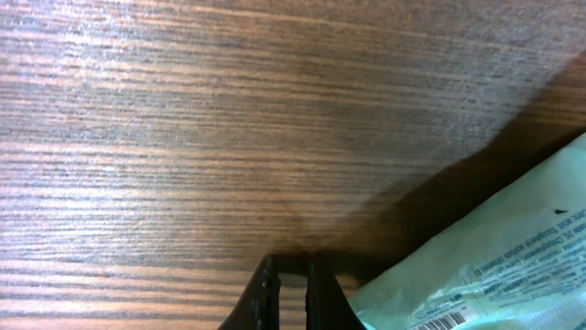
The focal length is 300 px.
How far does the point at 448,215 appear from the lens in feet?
0.324

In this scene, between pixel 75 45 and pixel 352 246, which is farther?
pixel 352 246

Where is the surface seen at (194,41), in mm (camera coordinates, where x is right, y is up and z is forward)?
(-24, 30, 71)

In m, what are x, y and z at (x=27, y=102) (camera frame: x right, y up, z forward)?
(-0.064, 0.015, 0.071)

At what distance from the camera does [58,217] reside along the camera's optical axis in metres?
0.083

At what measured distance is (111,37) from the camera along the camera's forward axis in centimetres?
6.8

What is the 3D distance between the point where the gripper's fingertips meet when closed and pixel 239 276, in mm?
17

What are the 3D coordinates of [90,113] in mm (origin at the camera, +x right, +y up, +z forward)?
(-51, 13, 74)

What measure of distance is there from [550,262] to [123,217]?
0.118 metres

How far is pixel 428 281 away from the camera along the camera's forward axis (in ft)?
0.270

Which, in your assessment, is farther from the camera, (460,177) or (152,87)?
(460,177)

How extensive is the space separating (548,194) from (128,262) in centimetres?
12.0

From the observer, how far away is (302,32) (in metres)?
0.073

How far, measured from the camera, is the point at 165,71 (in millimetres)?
72

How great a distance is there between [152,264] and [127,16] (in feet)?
0.229

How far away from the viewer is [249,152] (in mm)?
83

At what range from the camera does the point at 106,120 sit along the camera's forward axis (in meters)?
0.075

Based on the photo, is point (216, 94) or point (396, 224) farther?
point (396, 224)

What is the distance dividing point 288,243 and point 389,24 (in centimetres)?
6.9

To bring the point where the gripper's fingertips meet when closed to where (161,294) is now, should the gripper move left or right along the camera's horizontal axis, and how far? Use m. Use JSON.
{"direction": "left", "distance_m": 0.042}

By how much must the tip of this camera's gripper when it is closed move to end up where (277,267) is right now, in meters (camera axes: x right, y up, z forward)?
(-0.004, 0.000, 0.003)

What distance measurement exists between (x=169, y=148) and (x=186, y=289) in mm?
49

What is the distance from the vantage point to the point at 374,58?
0.077 metres

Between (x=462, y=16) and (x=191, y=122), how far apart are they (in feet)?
0.246
